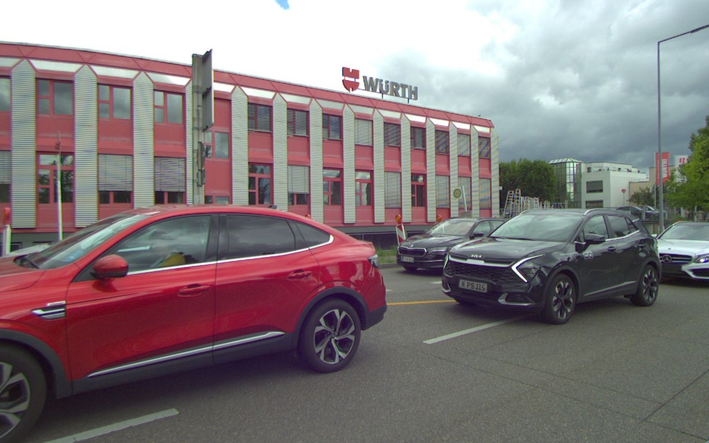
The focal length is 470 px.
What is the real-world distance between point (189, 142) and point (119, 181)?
3309 mm

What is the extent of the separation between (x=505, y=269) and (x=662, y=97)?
26211 millimetres

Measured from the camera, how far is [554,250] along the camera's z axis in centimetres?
677

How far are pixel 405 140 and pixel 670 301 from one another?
2078 cm

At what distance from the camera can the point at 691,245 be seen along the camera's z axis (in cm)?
1106

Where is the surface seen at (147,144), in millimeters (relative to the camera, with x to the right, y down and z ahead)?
(-8760, -3146, 19592)

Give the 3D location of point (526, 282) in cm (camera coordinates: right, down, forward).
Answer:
(233, 80, 654)

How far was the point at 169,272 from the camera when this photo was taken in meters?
3.60

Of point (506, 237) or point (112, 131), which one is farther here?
point (112, 131)

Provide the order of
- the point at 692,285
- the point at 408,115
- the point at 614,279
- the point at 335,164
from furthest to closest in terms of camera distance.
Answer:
the point at 408,115
the point at 335,164
the point at 692,285
the point at 614,279

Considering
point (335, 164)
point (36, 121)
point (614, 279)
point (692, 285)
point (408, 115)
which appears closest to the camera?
point (614, 279)

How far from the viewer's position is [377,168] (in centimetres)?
2703

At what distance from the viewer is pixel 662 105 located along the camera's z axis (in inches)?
1057

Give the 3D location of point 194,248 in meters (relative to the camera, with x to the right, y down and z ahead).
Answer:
(-1.38, 0.22, 4.03)

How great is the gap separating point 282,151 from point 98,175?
838cm

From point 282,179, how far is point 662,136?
21.2m

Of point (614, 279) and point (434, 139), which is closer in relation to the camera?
point (614, 279)

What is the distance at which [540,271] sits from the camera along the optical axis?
6.58 m

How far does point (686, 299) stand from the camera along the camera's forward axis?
8.89m

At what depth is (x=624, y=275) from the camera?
7764mm

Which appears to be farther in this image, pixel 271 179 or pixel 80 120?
pixel 271 179

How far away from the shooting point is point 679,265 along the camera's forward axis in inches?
435

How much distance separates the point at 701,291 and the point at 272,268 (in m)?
9.80
